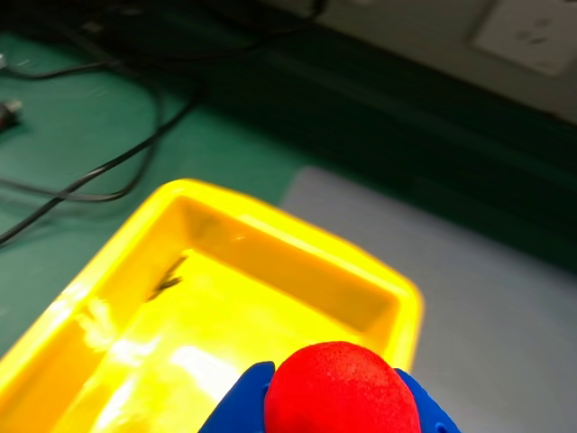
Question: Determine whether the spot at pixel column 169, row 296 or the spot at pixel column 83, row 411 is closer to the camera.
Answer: the spot at pixel column 83, row 411

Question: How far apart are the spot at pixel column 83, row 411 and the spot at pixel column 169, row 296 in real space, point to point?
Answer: 6.1 centimetres

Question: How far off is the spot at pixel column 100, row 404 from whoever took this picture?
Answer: 14.1 centimetres

